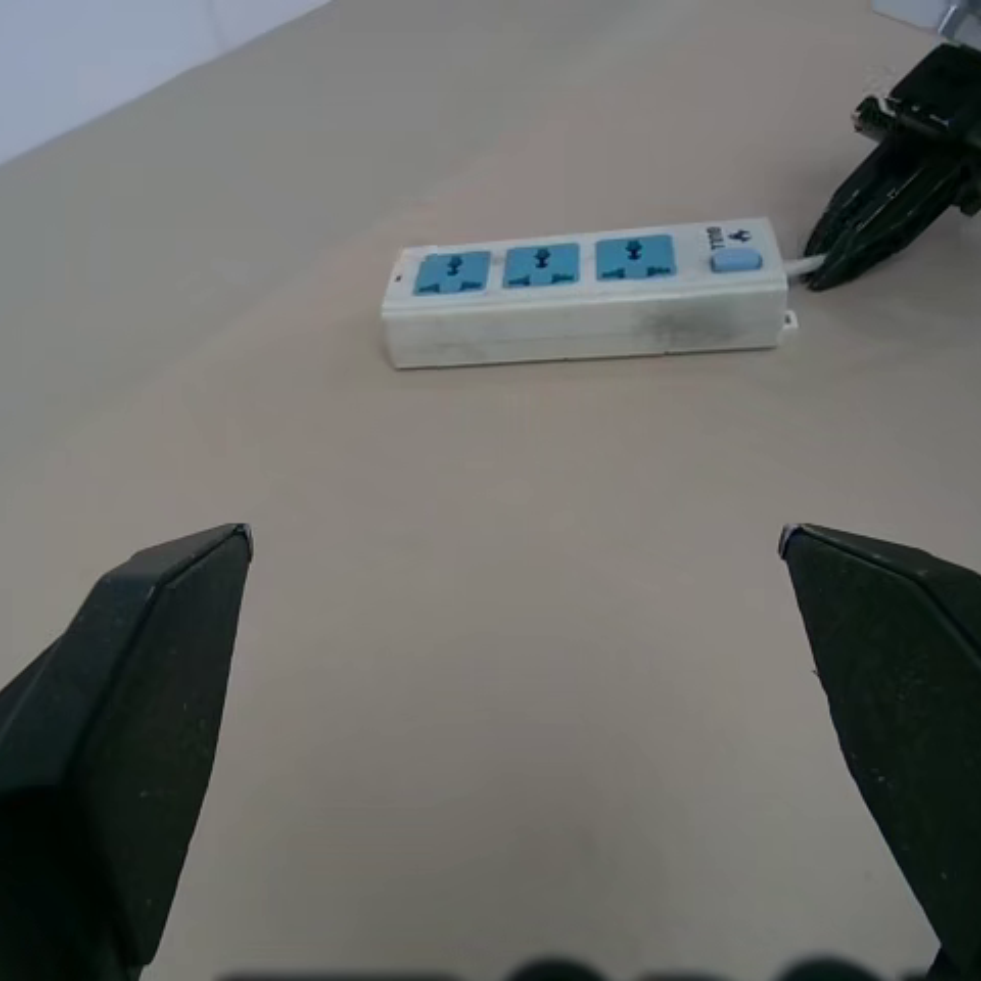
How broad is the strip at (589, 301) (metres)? 0.059 metres
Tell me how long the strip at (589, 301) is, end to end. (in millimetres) 170 millimetres
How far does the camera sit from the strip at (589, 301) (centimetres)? 34.1 centimetres
